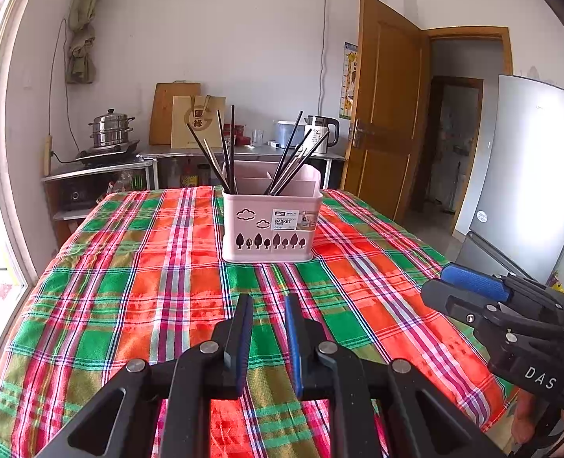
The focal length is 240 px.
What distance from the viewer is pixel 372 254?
42.2cm

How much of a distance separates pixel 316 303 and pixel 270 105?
63.18 inches

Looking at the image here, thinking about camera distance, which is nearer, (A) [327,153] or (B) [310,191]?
(B) [310,191]

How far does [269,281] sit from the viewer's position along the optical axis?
0.331 m

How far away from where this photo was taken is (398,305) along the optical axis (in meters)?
0.307

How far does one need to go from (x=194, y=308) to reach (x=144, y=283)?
0.087m

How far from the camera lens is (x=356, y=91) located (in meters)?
1.265

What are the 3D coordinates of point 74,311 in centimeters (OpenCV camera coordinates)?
(-26.3, 10.4, 21.0)

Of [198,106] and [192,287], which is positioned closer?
[192,287]

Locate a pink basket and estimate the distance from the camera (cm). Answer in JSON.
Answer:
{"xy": [272, 225], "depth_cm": 35.5}

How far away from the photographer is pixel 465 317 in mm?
101

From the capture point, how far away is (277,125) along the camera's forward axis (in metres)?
1.491

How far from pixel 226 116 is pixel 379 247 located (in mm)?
1438

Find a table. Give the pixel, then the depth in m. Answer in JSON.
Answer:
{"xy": [124, 317], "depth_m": 0.229}

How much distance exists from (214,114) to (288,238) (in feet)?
3.879

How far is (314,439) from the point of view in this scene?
142 mm

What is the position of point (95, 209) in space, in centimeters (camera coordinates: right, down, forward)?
(-46.1, -5.3, 46.9)

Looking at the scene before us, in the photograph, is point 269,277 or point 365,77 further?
point 365,77

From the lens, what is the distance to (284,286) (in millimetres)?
323
